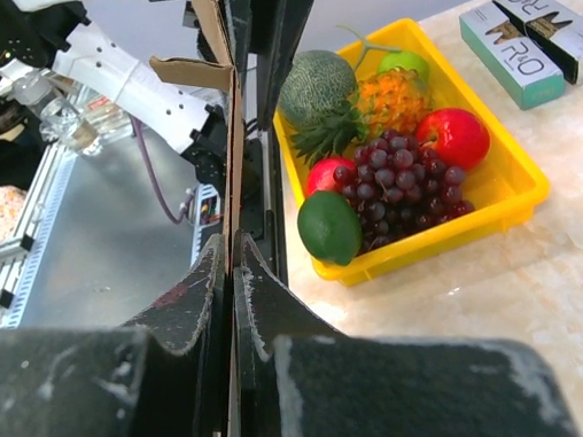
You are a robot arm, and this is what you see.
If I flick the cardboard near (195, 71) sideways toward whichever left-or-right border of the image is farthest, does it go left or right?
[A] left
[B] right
B

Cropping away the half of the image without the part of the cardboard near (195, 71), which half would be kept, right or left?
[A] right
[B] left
B

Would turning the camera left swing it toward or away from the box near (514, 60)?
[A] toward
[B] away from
B

